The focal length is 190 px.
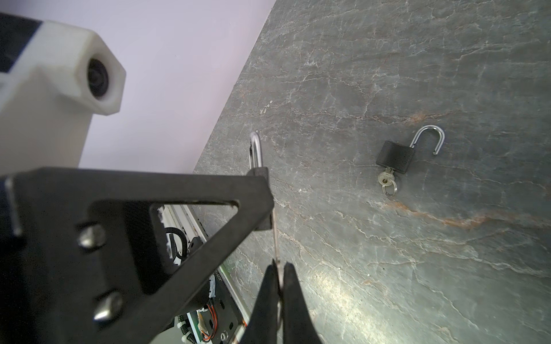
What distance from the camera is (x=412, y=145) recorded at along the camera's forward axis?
8.64 inches

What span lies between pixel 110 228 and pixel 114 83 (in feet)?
0.281

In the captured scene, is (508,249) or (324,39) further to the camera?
(324,39)

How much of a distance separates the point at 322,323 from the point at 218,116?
505 millimetres

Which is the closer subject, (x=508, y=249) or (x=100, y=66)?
(x=100, y=66)

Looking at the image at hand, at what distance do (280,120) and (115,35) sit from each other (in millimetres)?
363

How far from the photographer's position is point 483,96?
0.647 ft

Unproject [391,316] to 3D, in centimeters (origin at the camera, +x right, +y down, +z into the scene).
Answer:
(11.5, 14.5, 19.8)

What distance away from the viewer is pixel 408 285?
0.196 meters

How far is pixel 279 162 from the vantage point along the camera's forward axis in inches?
13.51

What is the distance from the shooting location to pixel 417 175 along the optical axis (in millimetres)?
216

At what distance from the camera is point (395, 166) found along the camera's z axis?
0.222m

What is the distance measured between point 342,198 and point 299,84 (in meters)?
0.216

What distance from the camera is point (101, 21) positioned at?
361mm

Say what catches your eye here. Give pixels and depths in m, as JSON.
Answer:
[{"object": "small ringed key", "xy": [386, 179], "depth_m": 0.229}]

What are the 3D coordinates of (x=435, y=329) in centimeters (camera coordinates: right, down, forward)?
(14.3, 14.2, 17.7)

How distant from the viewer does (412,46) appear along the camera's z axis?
0.253 meters

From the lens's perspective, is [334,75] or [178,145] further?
[178,145]
